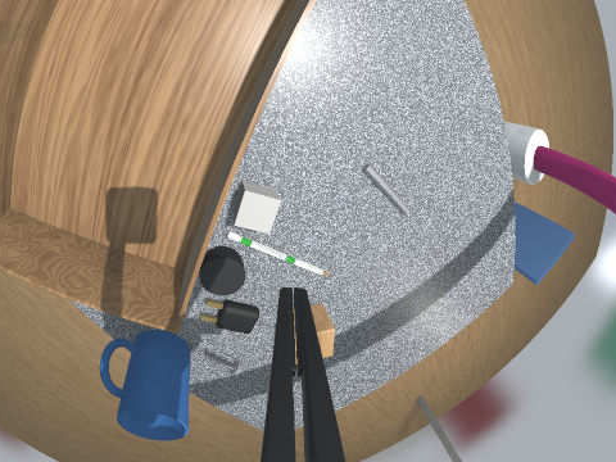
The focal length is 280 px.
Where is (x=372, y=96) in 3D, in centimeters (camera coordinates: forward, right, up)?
(24.1, 6.5, 12.7)

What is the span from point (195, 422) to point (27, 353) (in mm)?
1372

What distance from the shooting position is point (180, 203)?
0.228 m

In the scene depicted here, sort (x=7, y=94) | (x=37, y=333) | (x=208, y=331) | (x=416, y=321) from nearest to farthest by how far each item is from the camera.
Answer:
(x=7, y=94)
(x=208, y=331)
(x=416, y=321)
(x=37, y=333)

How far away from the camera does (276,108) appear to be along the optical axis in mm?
222

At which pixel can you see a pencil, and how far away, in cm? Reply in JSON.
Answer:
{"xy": [275, 253], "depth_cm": 27.2}

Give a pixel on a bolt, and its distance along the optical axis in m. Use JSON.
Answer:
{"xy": [234, 365], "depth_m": 0.323}

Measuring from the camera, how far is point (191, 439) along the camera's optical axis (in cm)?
179.5

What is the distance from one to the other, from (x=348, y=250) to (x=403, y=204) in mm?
79

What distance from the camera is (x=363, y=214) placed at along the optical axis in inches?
11.49

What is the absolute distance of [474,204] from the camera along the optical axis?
339 millimetres

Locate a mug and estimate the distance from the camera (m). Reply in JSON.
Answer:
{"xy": [152, 385], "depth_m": 0.210}

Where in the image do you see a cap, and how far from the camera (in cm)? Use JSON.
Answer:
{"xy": [222, 271], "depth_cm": 24.6}

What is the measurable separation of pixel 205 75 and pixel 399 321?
39.6 centimetres

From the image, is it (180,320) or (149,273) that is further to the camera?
(149,273)

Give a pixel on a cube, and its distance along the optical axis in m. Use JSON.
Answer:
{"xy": [256, 208], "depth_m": 0.222}

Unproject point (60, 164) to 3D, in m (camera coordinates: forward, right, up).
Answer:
(0.175, -0.221, 0.061)

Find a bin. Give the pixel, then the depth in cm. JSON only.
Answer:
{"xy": [111, 140], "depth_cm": 18.5}

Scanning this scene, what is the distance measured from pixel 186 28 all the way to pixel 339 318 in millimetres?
358

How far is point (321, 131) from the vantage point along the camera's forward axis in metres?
0.242

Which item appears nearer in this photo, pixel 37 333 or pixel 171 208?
pixel 171 208

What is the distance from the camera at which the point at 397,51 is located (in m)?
0.228

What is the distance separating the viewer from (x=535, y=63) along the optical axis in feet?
4.050
